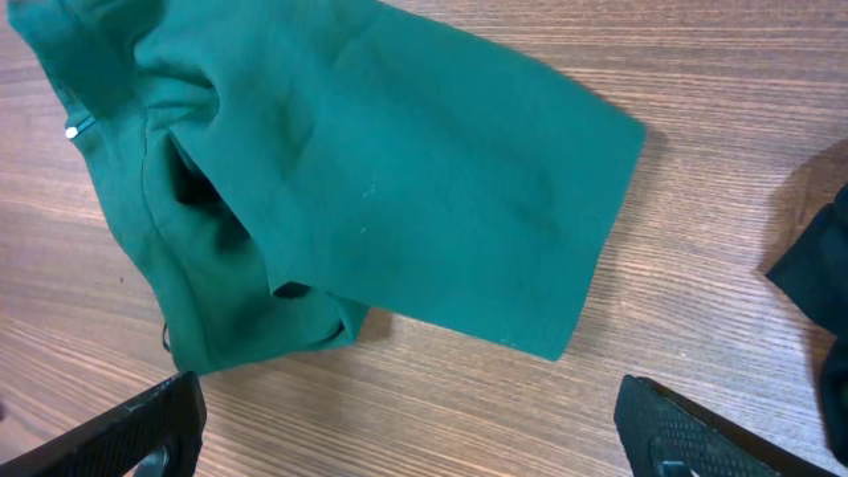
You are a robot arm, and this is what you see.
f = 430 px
Straight-line range from the fingertips to the green cloth @ (334, 150): 0.20 m.
